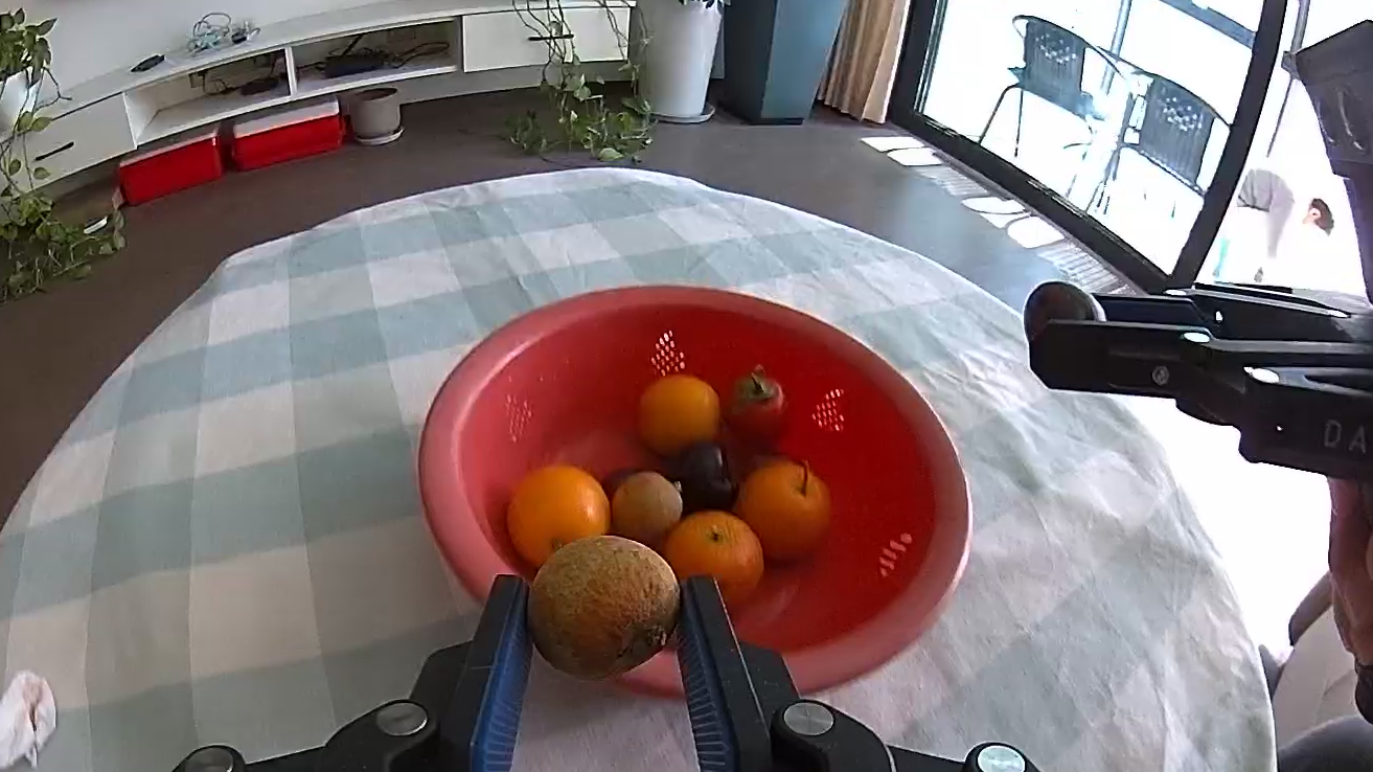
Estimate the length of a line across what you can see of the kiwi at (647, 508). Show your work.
True span ~ 2.7 cm
Edges: (611, 494), (679, 520)
Apparent span = sqrt((679 - 611)**2 + (520 - 494)**2) = 73 px
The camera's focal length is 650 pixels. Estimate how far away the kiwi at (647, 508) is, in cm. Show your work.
Distance from the camera = focal length * true span / apparent span = 650 * 2.7 / 73 = 24.0 cm
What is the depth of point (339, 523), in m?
0.255
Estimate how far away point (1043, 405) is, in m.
0.340
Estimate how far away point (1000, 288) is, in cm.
141.8
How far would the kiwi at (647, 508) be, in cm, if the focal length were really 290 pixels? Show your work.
Distance from the camera = focal length * true span / apparent span = 290 * 2.7 / 73 = 10.7 cm
